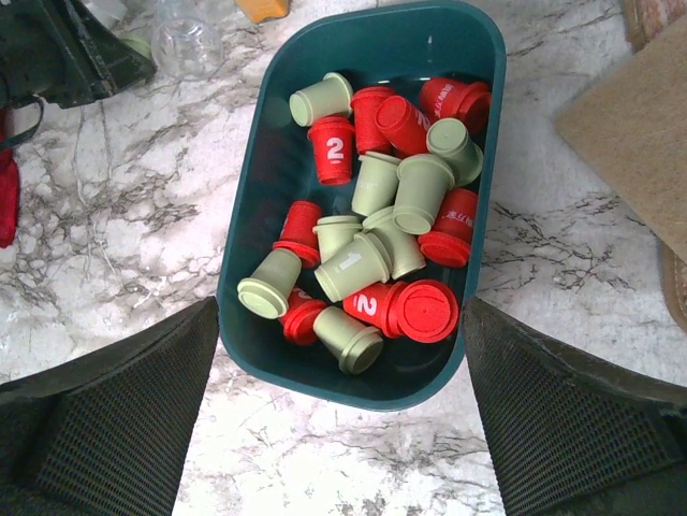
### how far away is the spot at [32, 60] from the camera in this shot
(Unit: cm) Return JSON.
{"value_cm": 33.1}

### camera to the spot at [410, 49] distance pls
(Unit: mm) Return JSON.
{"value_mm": 293}

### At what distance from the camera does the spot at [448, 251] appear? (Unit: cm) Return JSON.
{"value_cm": 25.8}

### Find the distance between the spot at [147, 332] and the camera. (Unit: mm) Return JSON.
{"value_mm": 107}

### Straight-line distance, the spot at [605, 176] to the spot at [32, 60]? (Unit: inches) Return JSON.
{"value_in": 16.7}

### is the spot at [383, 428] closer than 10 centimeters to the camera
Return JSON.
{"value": false}

